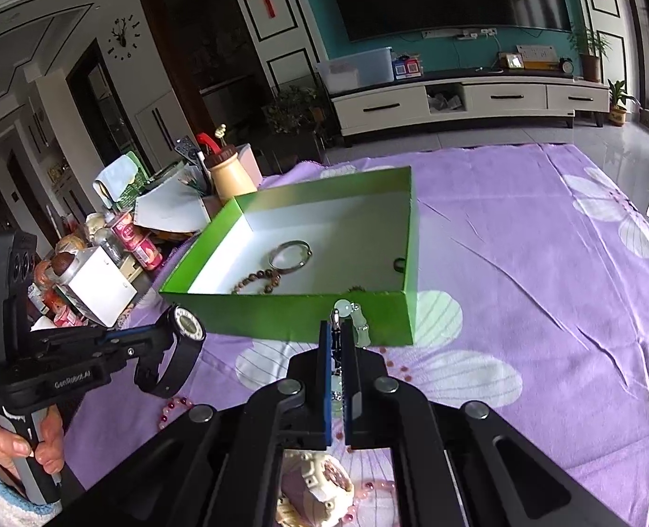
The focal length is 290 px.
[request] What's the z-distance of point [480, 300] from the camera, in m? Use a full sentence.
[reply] From the viewpoint of this photo, point [480, 300] is 0.248 m away.
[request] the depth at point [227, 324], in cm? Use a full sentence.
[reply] In this image, the depth of point [227, 324] is roughly 29.8 cm.
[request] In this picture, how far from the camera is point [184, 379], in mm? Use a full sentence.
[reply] The estimated depth of point [184, 379] from the camera is 168 mm.
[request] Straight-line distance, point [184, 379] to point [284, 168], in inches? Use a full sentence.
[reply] distance from point [184, 379] to point [284, 168] is roughly 74.1 in
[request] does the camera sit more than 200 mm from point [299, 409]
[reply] no
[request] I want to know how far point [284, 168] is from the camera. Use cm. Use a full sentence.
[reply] Measured from the camera, point [284, 168] is 189.7 cm away.
